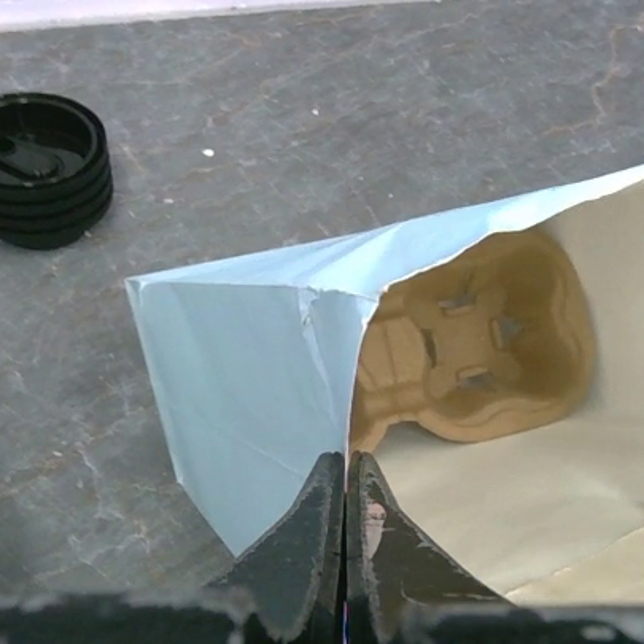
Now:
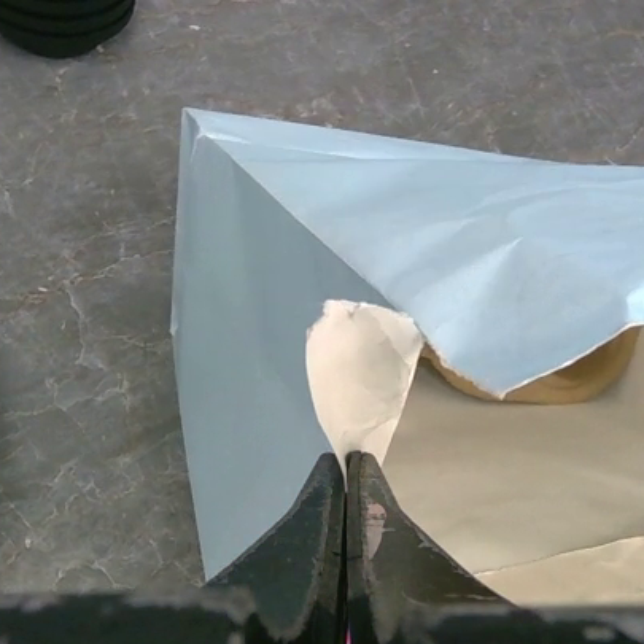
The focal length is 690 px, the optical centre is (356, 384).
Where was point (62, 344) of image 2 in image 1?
[81, 501]
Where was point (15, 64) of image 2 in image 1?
[15, 261]
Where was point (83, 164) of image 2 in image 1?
[83, 336]
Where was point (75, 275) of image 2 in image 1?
[86, 436]
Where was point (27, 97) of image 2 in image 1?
[29, 287]
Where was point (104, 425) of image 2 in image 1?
[127, 572]
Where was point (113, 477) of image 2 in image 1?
hidden
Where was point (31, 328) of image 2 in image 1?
[50, 491]
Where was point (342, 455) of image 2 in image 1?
moved
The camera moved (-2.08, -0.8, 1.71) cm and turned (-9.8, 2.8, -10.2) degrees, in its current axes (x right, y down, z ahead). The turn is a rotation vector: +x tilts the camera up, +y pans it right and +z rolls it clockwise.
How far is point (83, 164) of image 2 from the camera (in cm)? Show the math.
Match in image 1: (83, 336)
Lens distortion: small
With the camera's turn undone = (83, 336) rotated by (9.8, -2.8, 10.2) degrees = (58, 159)
Parallax in x = 58 - 83 = -25 px
Pixels from centre = 58 - 356 = -298 px
Depth = (focal length · move right - pixels from centre · move ahead) / parallax = (690 · (-2.08) - (-298) · 1.71) / (-25) = (-1435.2 - (-509.58)) / (-25) = -925.62 / (-25) = 37.0 cm
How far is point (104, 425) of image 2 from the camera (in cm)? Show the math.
Match in image 1: (127, 572)
Lens distortion: small
With the camera's turn undone = (127, 572) rotated by (9.8, -2.8, 10.2) degrees = (76, 407)
Parallax in x = 76 - 104 = -28 px
Pixels from centre = 76 - 356 = -280 px
Depth = (focal length · move right - pixels from centre · move ahead) / parallax = (690 · (-2.08) - (-280) · 1.71) / (-28) = (-1435.2 - (-478.8)) / (-28) = -956.4 / (-28) = 34.2 cm
